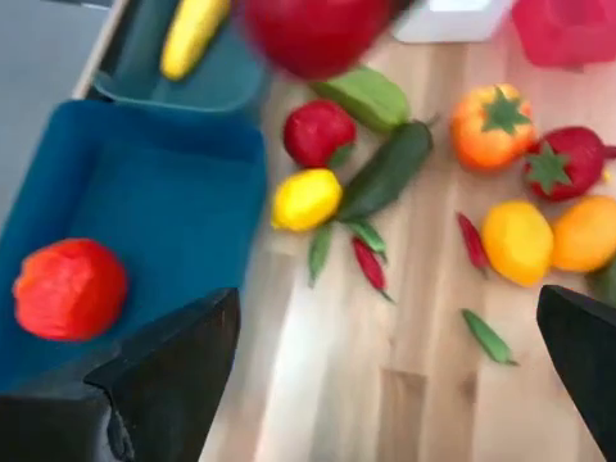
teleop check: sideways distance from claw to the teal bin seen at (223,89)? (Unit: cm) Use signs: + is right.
-14.6

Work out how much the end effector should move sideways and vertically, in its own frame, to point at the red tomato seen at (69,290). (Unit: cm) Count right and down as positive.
[-21.9, 8.7]

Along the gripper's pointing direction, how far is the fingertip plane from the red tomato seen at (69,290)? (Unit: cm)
17.5

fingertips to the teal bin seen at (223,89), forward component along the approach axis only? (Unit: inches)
14.4

